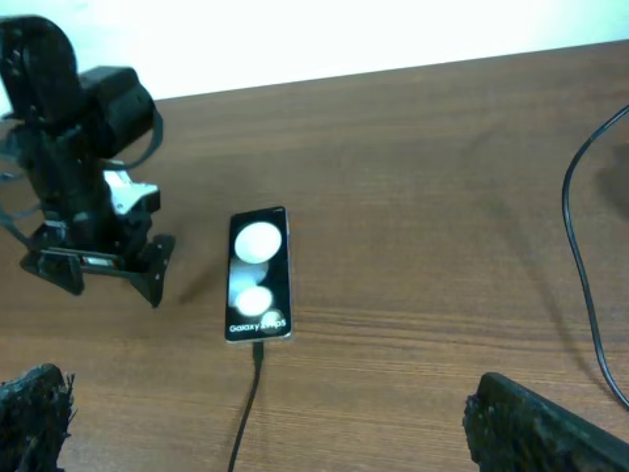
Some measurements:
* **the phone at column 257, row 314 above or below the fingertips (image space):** above
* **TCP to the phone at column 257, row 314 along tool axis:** 0.300m
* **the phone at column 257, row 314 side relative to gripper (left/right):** left
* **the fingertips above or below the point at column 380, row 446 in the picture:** above
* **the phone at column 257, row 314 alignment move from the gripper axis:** left: 0.018m; down: 0.189m
